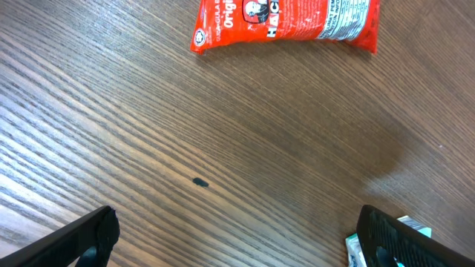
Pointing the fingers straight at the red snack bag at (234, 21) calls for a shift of 0 inches to the left and 3 inches up.
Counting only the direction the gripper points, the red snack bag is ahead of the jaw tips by 3 inches.
